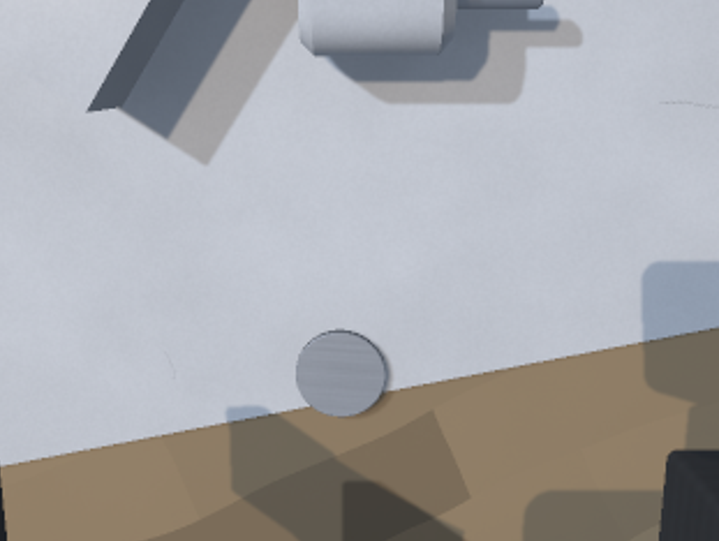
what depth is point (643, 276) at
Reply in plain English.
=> Somewhere near 5.9 inches.
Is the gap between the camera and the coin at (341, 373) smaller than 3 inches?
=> nope
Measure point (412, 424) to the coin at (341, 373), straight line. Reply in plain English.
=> Around 0.8 inches, point to point.
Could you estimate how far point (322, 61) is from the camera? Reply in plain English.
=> It's about 5.4 inches away.
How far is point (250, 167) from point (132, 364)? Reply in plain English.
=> ~2.0 inches
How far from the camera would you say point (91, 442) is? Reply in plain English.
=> Point (91, 442) sits about 6.3 inches away.
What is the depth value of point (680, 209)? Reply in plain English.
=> It's about 5.7 inches away.
